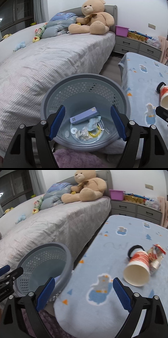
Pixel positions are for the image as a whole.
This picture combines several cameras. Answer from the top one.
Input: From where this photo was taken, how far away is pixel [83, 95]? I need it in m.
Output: 0.363 meters
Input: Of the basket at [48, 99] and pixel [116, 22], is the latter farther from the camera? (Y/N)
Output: Y
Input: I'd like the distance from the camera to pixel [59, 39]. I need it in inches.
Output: 28.5 inches
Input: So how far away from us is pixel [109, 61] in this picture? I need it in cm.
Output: 129.6 centimeters
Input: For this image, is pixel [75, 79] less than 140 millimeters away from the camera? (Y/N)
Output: N
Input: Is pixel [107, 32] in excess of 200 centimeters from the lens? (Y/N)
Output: N
